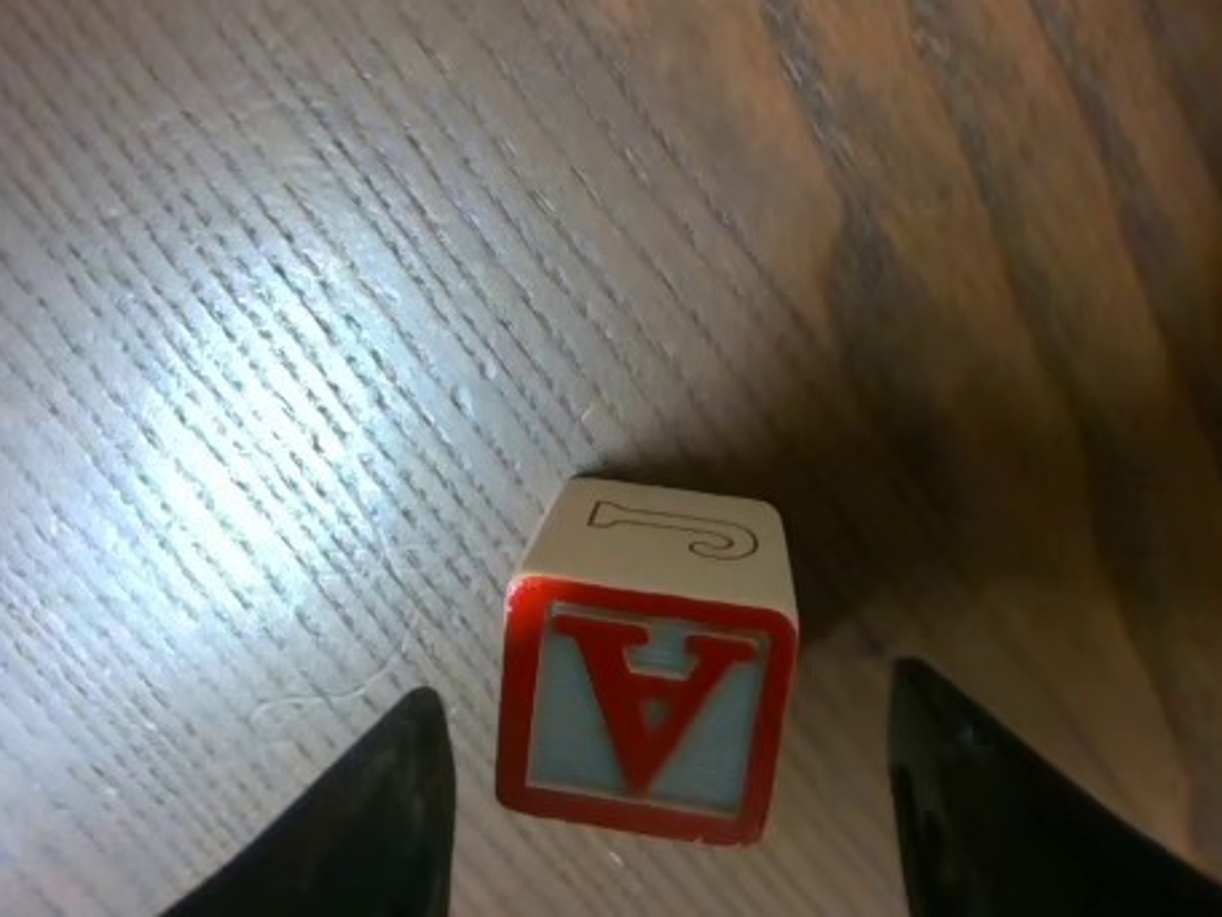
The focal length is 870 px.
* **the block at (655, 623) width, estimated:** 1.1 inches.
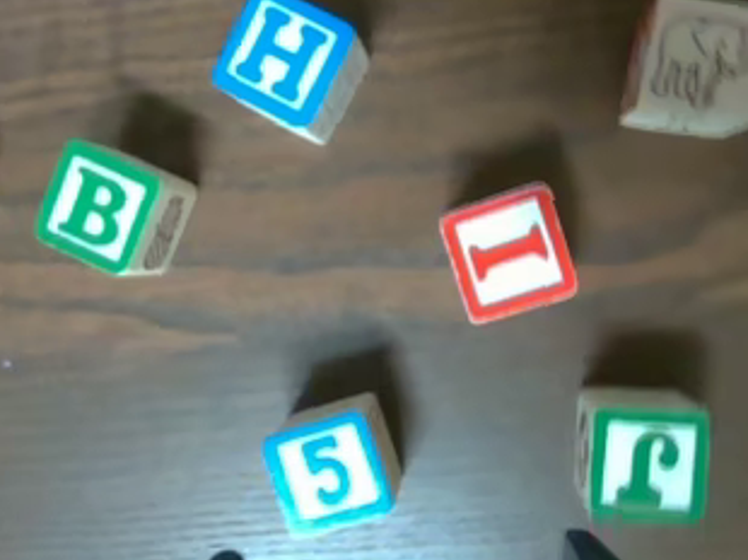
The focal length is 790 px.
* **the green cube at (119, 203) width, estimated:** 1.5 inches.
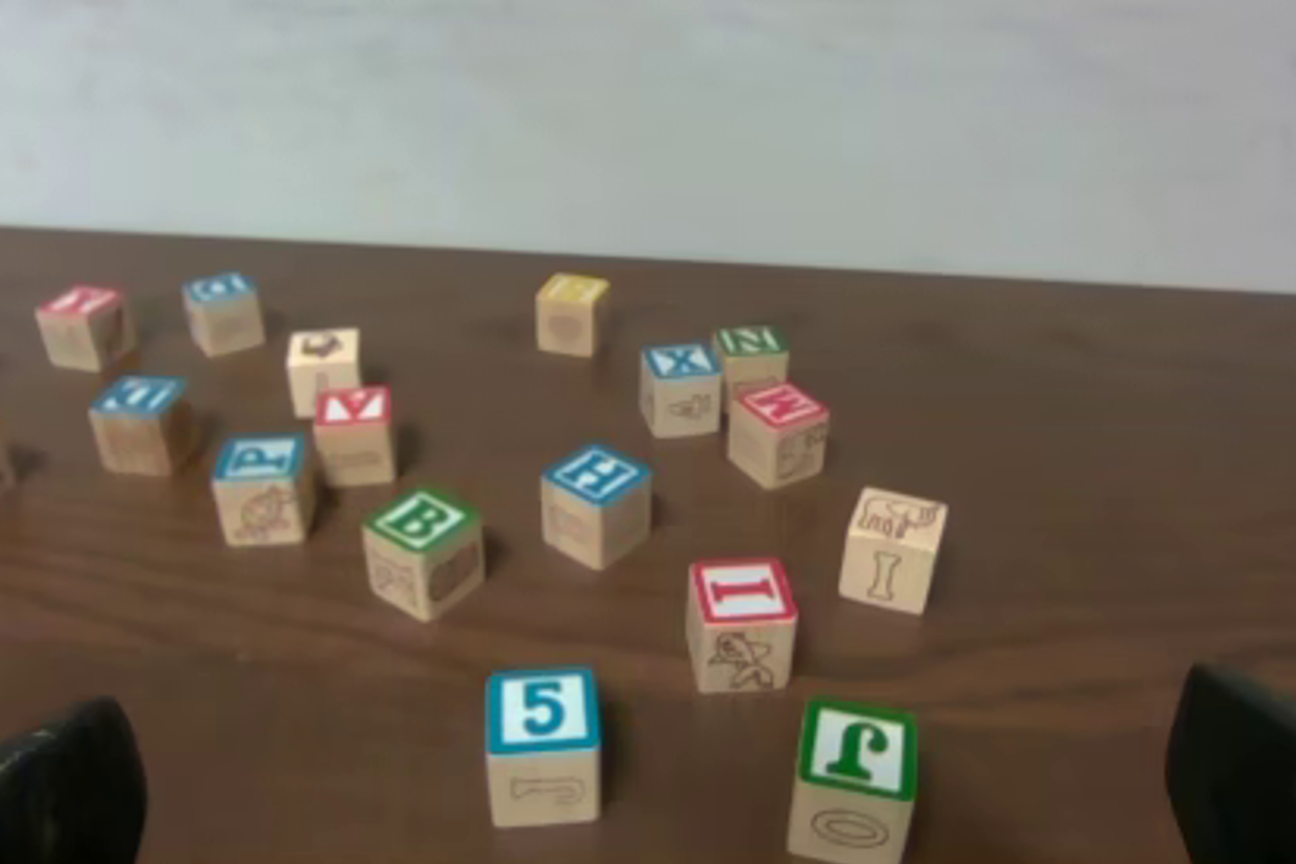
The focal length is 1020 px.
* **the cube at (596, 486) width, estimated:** 1.5 inches.
